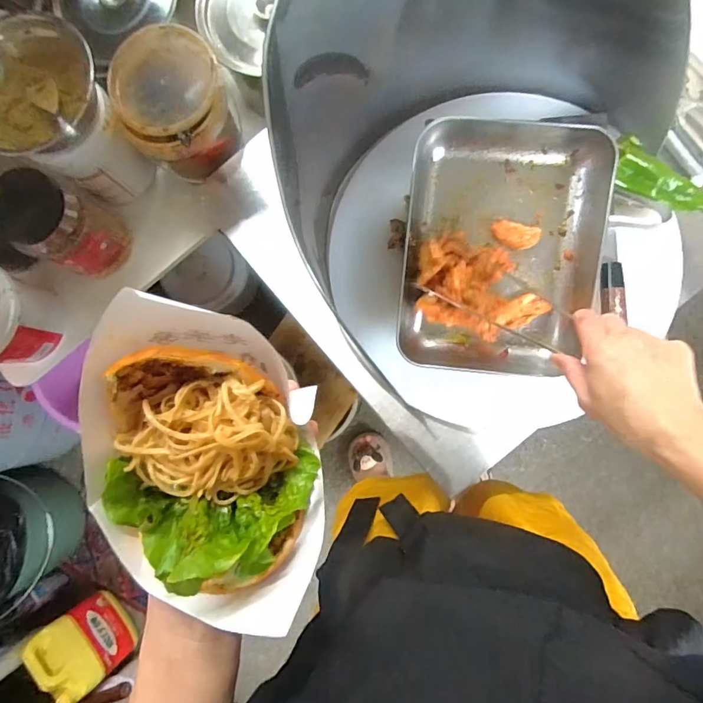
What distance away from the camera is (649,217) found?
0.517 meters

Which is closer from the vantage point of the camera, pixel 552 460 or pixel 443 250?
pixel 443 250

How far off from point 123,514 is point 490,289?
15.89 inches

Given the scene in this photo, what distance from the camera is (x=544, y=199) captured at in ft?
1.648

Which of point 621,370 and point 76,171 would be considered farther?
point 76,171

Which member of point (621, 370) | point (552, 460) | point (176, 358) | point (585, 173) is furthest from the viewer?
point (552, 460)

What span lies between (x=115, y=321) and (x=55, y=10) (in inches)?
25.00

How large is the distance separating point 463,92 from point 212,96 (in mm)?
292

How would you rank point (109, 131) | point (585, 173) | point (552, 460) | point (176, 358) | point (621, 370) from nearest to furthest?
point (176, 358)
point (621, 370)
point (585, 173)
point (109, 131)
point (552, 460)

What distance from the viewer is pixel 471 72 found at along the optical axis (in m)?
0.521

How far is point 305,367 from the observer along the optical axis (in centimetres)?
111.1

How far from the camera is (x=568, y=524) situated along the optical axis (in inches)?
23.52

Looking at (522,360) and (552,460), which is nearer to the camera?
(522,360)

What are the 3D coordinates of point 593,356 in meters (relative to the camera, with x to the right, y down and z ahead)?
(0.196, 0.004, 0.376)

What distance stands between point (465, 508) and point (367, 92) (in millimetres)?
555

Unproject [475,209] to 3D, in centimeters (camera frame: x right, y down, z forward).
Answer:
(13.7, -15.7, 51.1)

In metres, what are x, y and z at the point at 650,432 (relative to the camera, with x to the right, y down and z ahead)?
(0.218, 0.059, 0.336)

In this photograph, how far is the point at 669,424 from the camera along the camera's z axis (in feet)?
1.087

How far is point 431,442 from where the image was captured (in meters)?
0.546

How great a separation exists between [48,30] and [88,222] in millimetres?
203

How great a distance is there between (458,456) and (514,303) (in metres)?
0.188

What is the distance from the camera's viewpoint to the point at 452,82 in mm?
531

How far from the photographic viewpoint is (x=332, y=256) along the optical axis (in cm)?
55.4
